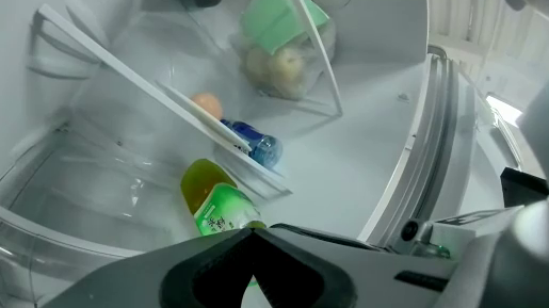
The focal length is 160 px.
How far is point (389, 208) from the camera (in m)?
0.20
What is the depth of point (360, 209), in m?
0.23
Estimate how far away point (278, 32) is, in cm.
22.7
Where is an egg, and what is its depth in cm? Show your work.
Pixel: (207, 99)
Edges: (197, 94), (222, 112)
Size in the image = √((222 - 197)² + (112 - 94)²) = 31 px
True size ≈ 3.8 cm
Depth = focal length × true size / size in the image = 160 × 3.8 / 31 = 19.6 cm
